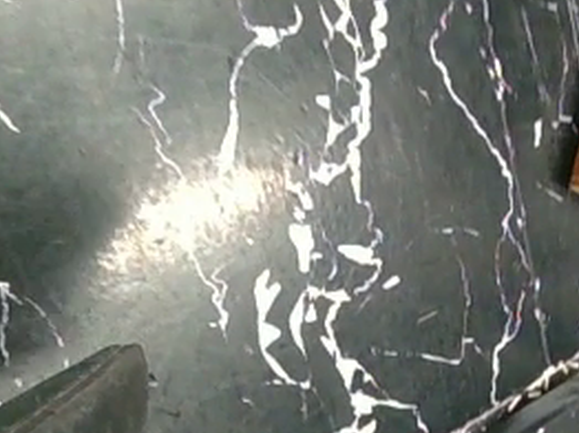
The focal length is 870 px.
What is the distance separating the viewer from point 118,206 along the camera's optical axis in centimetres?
23.1

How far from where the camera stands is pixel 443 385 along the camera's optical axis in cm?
29.2

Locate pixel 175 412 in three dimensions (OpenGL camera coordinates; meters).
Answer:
(-0.032, -0.055, -0.245)

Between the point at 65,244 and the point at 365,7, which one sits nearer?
the point at 65,244

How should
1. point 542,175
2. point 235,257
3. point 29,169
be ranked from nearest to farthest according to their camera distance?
point 29,169 < point 235,257 < point 542,175

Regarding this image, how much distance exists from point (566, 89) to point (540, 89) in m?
0.013

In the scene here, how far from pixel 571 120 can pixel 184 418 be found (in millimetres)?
171

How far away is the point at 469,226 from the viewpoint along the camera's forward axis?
289 mm

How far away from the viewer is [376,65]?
0.865 ft

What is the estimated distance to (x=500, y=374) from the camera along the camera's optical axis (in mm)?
304

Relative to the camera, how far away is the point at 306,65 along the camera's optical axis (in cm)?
25.2

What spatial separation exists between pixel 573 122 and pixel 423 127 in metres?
0.068

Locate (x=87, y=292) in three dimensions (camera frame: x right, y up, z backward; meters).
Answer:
(-0.052, -0.020, -0.229)

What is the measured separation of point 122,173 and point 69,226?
0.062 feet

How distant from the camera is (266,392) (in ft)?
0.848

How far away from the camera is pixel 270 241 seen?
0.253 m

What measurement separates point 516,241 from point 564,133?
0.143 feet

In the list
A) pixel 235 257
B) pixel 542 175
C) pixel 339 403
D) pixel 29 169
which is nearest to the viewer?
pixel 29 169

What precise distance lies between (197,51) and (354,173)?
6.0 centimetres

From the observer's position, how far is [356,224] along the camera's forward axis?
267mm

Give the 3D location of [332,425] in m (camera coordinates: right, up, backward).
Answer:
(0.014, -0.066, -0.271)

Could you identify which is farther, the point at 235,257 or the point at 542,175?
the point at 542,175
